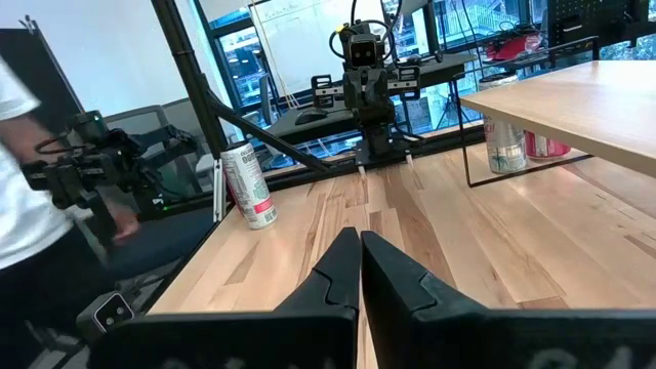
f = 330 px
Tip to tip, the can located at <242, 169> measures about 0.158 meters.
